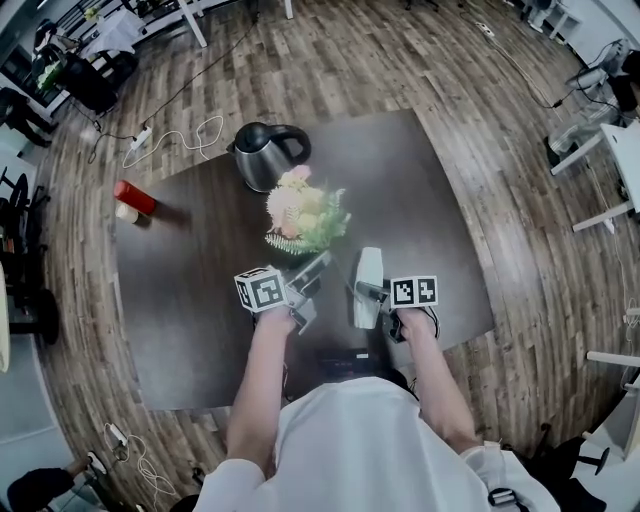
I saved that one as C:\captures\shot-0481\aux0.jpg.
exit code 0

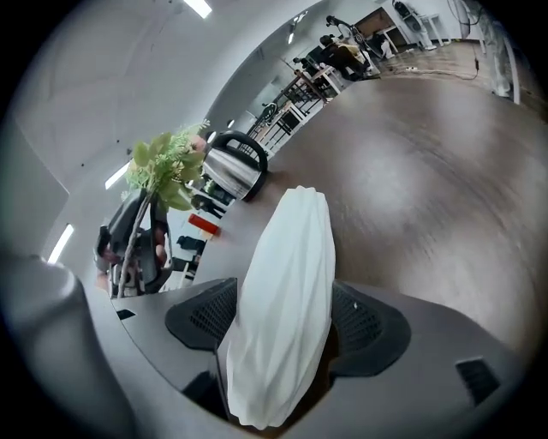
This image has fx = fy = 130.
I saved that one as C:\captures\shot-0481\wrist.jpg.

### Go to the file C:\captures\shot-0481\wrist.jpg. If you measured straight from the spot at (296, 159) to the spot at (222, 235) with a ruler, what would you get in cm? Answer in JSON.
{"result_cm": 42}

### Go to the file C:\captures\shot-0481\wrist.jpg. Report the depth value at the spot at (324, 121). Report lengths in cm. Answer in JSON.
{"result_cm": 29}

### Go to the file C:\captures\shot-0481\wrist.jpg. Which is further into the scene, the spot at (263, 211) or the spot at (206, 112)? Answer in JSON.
{"result": "spot at (206, 112)"}

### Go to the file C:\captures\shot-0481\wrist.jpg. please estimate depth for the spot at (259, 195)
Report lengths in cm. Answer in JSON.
{"result_cm": 38}

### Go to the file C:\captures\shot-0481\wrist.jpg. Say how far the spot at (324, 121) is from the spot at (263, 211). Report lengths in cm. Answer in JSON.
{"result_cm": 29}

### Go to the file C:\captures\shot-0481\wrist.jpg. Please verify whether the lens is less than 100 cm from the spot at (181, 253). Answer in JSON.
{"result": false}

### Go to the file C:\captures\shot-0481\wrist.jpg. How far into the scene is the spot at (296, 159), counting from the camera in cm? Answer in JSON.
{"result_cm": 30}

